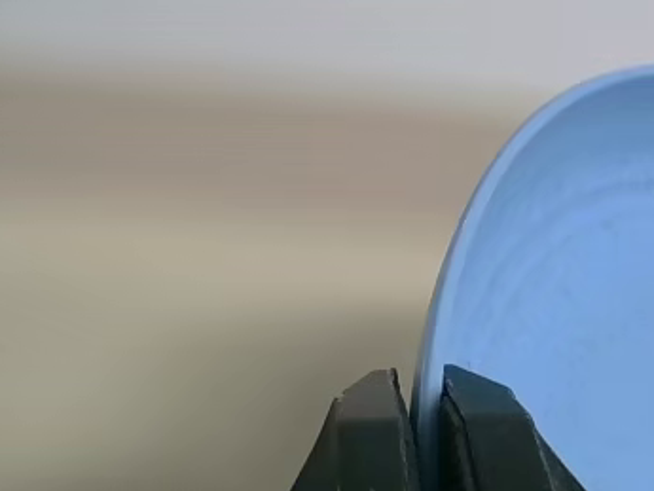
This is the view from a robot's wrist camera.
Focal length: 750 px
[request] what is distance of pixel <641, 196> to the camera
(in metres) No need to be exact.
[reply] 0.16m
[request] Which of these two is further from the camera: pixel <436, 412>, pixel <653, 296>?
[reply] Pixel <653, 296>
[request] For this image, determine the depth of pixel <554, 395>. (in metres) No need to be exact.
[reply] 0.12m
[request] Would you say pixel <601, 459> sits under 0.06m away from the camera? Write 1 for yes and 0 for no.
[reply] 0
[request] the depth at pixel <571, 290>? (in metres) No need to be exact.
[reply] 0.14m
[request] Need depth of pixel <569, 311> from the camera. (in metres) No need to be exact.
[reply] 0.14m
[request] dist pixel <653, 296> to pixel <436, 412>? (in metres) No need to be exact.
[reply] 0.09m
